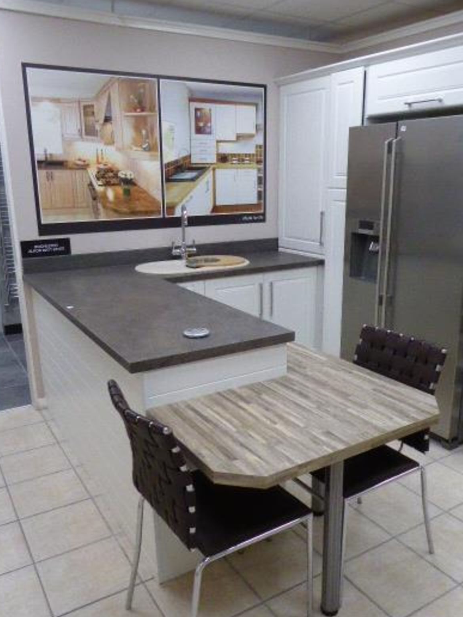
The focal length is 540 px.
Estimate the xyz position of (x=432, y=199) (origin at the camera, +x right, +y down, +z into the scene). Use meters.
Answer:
(1.04, -0.56, 2.80)

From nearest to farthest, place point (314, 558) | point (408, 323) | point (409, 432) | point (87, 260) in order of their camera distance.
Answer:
point (409, 432) → point (314, 558) → point (408, 323) → point (87, 260)

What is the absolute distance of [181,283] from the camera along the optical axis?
11.3ft

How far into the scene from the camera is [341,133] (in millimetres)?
3571

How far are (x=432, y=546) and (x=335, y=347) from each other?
1.81 metres

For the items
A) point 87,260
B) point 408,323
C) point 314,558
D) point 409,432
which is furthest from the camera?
point 87,260

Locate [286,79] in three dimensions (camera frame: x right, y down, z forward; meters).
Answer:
(0.40, -1.65, 3.96)

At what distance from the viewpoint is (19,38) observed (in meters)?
3.17

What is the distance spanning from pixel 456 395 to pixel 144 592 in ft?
6.07

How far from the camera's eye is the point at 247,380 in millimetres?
2010

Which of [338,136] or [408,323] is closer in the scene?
[408,323]

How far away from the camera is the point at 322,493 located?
200cm

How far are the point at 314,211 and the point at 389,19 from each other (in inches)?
53.3

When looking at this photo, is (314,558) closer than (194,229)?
Yes

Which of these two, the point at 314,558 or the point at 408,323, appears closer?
the point at 314,558

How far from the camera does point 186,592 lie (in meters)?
2.00

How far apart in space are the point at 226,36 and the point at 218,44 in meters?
0.07

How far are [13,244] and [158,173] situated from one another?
105 centimetres

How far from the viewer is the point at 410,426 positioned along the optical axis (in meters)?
1.64

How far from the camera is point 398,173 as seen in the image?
2940 mm

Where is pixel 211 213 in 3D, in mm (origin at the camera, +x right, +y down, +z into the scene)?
(-145, -694, 4024)

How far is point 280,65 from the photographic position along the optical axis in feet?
13.3

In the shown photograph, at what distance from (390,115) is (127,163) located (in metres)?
1.69
